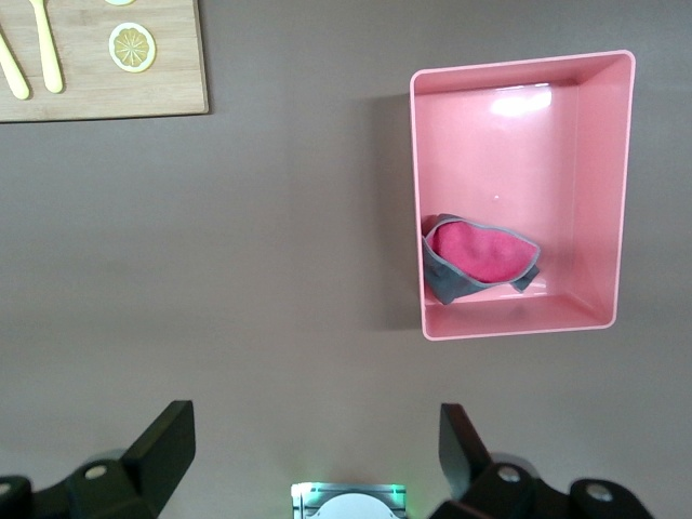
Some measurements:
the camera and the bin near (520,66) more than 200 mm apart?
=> yes
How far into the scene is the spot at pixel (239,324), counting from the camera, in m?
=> 0.642 m
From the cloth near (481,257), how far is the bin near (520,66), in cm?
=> 24.4 cm
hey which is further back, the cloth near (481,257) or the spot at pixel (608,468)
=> the spot at pixel (608,468)
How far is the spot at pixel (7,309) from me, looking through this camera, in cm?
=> 64.5 cm
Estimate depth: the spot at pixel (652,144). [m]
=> 0.557 m
